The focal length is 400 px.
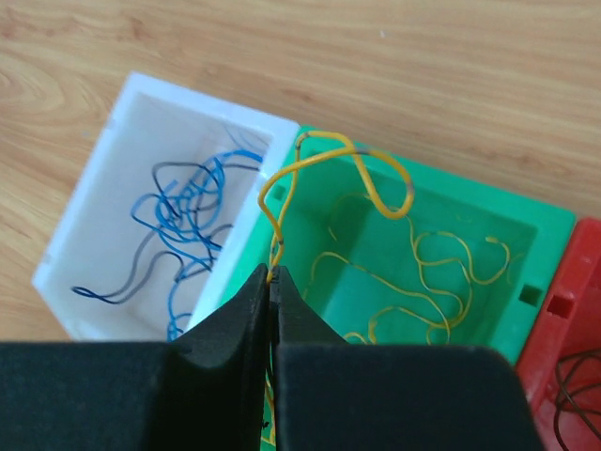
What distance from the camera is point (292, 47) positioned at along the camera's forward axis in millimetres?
298

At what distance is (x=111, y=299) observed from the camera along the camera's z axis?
27.6 centimetres

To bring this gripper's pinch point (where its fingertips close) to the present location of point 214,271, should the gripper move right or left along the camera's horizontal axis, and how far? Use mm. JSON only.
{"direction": "left", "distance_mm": 32}

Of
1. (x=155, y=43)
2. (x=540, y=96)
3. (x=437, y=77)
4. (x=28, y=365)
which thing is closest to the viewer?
(x=28, y=365)

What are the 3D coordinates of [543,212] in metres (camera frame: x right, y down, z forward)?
(0.091, -0.005, 0.154)

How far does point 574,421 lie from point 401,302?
9.7cm

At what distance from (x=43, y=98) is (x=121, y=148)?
21.5 centimetres

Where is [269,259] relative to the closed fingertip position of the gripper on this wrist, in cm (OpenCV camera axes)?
(-0.5, -0.2, 4.4)

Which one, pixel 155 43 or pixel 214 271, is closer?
pixel 214 271

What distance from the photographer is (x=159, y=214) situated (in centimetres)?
28.0

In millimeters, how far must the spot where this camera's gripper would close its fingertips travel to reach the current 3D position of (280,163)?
66

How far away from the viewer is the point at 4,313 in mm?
347

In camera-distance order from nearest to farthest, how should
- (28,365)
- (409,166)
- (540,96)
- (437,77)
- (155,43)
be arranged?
1. (28,365)
2. (409,166)
3. (540,96)
4. (437,77)
5. (155,43)

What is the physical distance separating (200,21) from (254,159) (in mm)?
153

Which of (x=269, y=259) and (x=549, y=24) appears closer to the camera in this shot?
(x=269, y=259)

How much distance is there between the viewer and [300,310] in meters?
0.098

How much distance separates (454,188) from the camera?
167 millimetres

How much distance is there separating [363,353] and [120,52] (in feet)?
1.323

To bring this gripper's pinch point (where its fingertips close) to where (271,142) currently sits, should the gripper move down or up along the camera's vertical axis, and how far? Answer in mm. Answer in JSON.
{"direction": "up", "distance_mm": 61}

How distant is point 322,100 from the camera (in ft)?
0.927

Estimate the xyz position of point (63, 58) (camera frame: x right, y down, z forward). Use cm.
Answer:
(-23.2, -16.3, 38.4)

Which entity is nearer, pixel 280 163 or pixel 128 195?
pixel 280 163

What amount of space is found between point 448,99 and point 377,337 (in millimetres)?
153

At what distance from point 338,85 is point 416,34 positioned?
60mm

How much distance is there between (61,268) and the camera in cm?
23.7

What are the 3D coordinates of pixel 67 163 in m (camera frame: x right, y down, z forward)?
(-0.210, -0.055, 0.355)

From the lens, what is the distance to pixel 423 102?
0.846 feet
